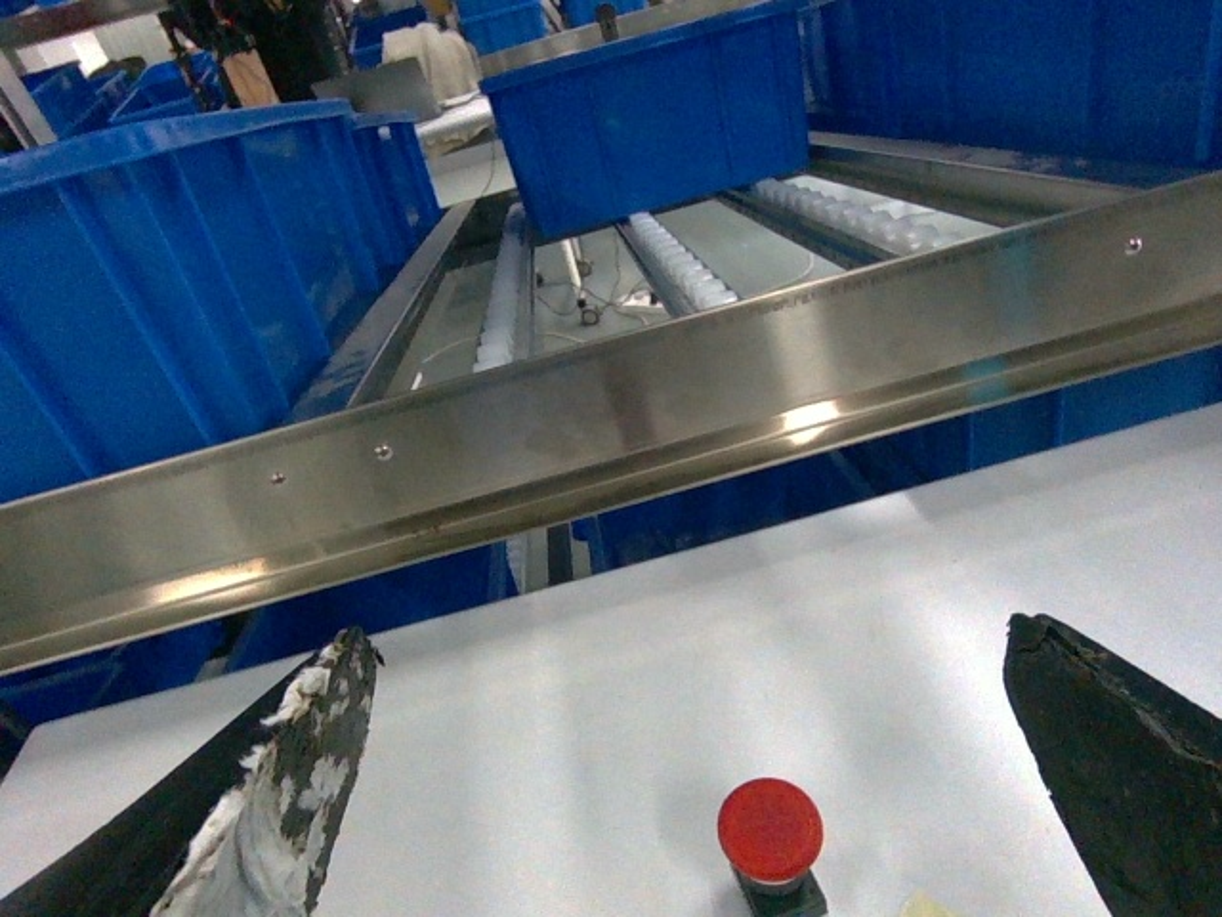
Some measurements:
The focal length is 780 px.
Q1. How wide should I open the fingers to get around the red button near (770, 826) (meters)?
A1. ~0.04 m.

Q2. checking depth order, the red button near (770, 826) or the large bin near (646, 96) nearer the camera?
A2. The red button.

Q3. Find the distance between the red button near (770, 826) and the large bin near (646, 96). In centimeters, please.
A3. ~74 cm.

